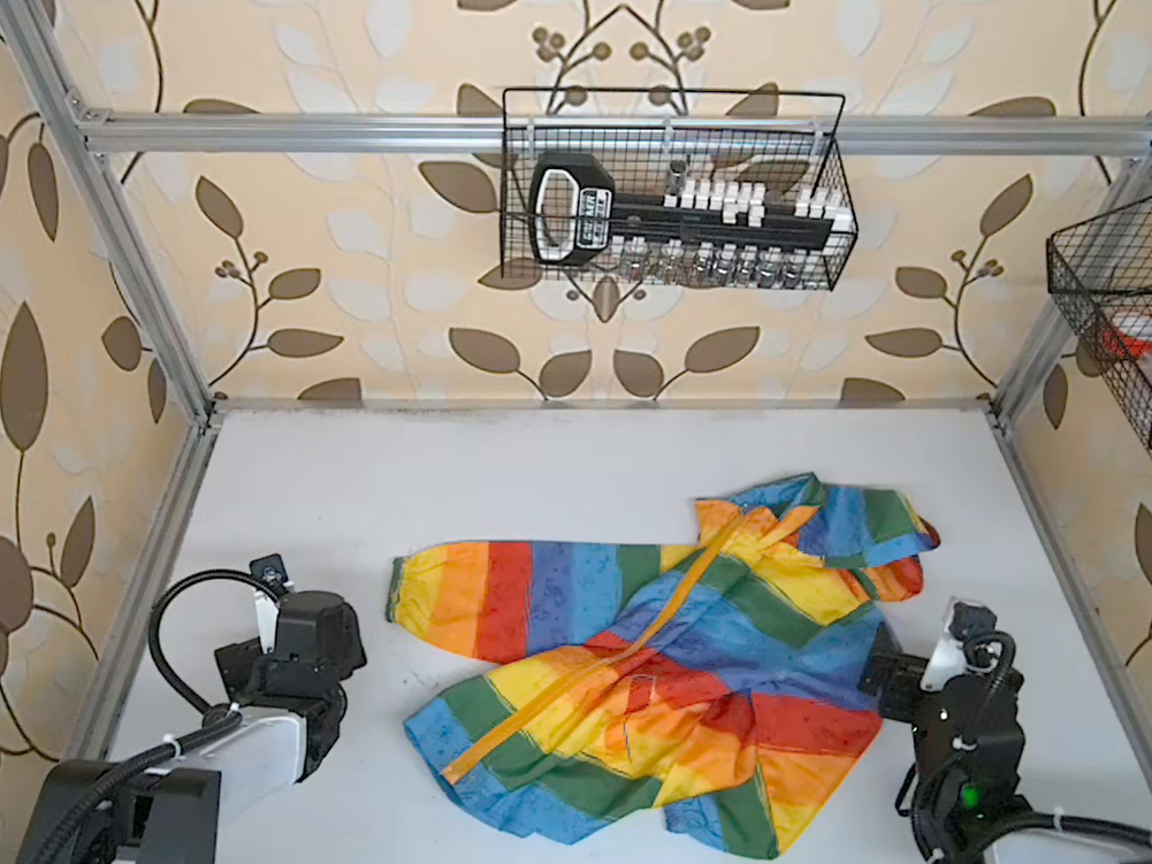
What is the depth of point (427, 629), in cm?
97.7
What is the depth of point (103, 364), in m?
1.038
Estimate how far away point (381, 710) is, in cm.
89.4
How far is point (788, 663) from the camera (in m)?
0.916
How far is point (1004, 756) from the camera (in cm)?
65.9
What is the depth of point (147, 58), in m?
0.888
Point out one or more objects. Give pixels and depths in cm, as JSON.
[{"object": "black white tool in basket", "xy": [577, 214], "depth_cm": 84.9}, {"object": "red lidded clear container", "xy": [1130, 335], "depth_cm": 81.9}]
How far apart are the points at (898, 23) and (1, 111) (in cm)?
91.7
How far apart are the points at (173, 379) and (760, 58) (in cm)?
86.3
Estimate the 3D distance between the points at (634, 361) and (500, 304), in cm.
21.8
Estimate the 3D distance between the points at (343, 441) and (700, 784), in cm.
66.6
